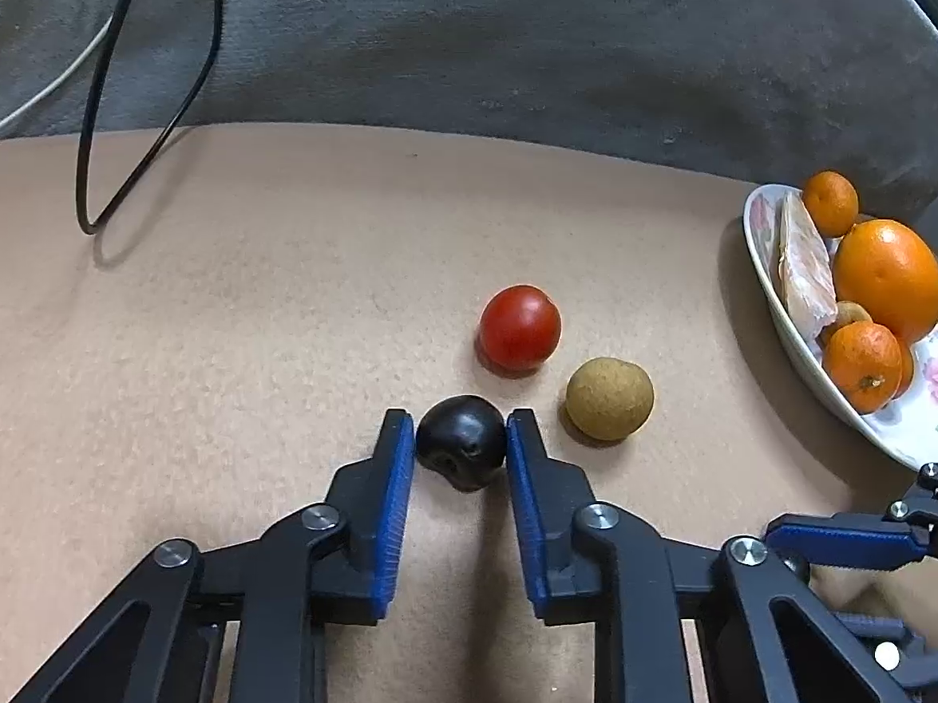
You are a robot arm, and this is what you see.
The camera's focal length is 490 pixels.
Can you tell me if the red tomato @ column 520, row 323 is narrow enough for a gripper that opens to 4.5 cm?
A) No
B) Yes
B
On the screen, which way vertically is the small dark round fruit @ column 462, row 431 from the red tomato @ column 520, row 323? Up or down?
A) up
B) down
B
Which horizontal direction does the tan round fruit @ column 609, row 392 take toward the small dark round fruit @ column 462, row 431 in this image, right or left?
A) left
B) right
A
